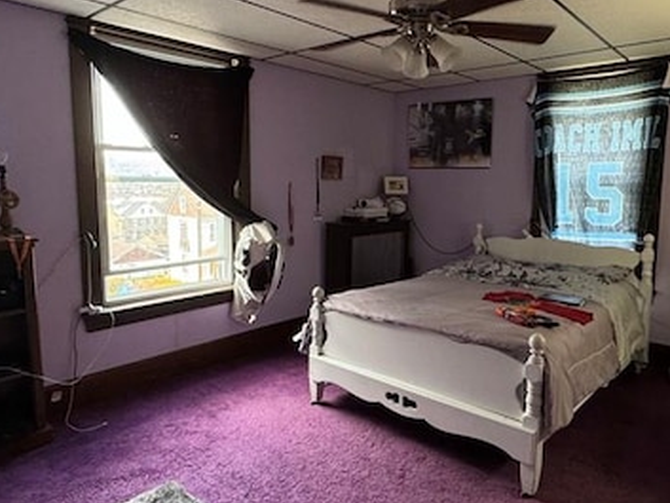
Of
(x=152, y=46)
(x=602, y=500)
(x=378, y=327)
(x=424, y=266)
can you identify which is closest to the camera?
(x=602, y=500)

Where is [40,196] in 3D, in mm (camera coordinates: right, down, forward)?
(-1731, -335, 3081)

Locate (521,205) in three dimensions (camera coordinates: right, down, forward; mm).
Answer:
(1739, -428, 4457)

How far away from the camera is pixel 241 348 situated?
419cm

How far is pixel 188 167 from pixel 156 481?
205cm

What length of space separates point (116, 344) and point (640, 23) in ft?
12.9

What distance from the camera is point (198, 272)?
13.1ft

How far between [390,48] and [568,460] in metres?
2.34

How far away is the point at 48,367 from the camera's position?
3.21 metres

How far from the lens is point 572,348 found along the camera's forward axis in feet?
8.10

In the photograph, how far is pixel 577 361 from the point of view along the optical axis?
2492 millimetres

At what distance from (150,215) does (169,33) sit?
1.26 metres

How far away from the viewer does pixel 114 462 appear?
2.67 meters

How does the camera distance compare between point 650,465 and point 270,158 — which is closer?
point 650,465

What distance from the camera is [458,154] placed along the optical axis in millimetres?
4825

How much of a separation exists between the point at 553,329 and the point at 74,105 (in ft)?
10.1

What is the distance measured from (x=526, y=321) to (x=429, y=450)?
875 mm

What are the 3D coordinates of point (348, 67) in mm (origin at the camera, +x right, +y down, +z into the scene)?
(133, -1574, 4180)

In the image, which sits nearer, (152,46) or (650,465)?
(650,465)

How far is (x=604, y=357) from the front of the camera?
109 inches

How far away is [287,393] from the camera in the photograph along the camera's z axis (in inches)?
136

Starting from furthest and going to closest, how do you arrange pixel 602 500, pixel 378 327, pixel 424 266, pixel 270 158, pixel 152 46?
pixel 424 266
pixel 270 158
pixel 152 46
pixel 378 327
pixel 602 500

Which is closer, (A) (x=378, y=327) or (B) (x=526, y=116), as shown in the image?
(A) (x=378, y=327)
